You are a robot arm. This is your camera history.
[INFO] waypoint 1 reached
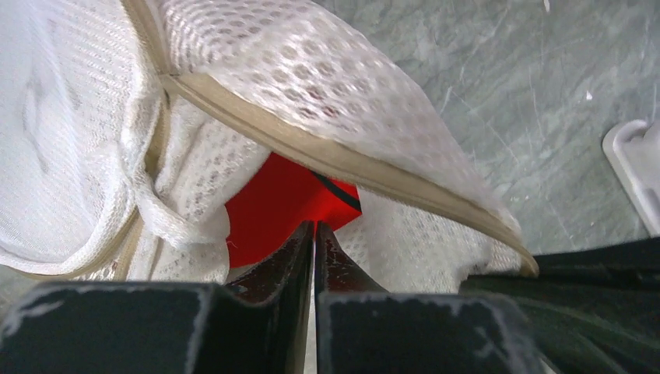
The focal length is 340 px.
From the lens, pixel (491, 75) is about 8.3 in away.
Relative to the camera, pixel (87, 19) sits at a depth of 4.4 in.
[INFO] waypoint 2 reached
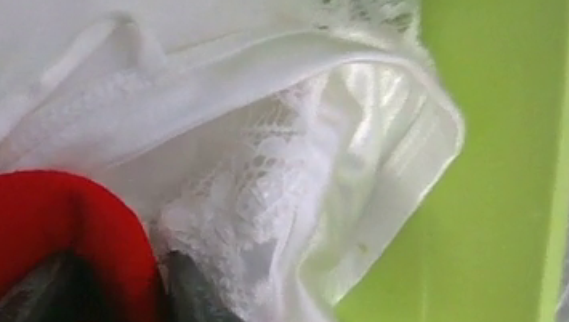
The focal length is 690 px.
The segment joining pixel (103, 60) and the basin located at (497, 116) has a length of 4.9 in.
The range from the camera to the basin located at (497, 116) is 8.7 in.
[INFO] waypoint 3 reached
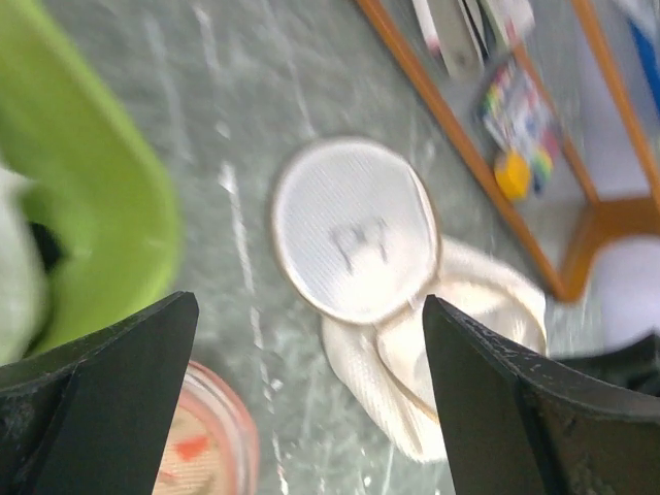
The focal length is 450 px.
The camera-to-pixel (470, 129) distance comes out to 19.8 in.
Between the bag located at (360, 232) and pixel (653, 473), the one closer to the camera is pixel (653, 473).
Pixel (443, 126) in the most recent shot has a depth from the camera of 17.8 in.
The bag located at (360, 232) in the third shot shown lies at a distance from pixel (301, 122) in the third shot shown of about 4.2 in.
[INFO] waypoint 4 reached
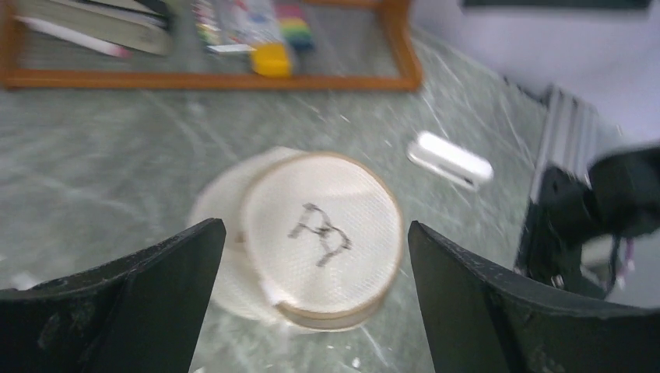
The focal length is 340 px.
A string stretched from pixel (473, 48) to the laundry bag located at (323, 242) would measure 20.4 in.
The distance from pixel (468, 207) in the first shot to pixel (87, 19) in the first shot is 5.2 in.
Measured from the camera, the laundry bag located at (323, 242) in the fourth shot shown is 12.2 in away.
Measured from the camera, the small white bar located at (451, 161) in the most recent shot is 16.4 in away.
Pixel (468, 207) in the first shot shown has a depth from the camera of 3.1 in.
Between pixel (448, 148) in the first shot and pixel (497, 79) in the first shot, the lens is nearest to pixel (448, 148) in the first shot.
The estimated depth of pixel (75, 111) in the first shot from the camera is 4.7 in.
